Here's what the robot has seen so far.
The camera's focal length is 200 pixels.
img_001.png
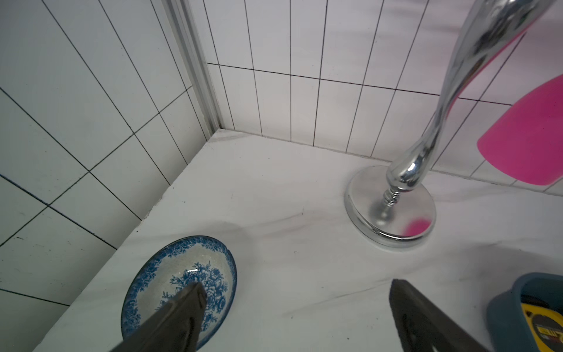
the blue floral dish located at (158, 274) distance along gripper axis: 11.4 cm.
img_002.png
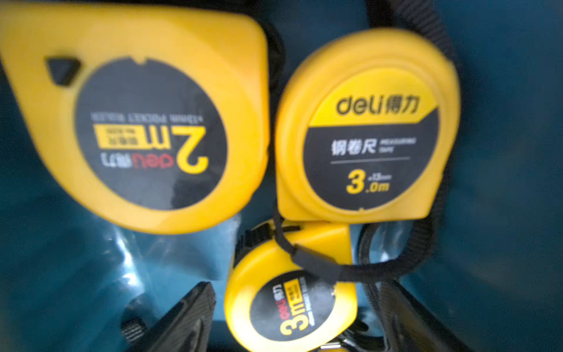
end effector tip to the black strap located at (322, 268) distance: 3.8 cm.
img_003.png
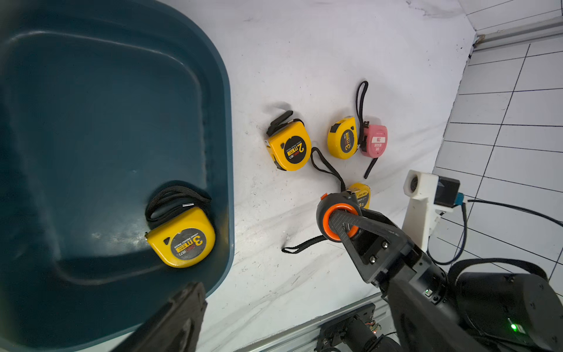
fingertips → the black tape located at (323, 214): 15.6 cm.
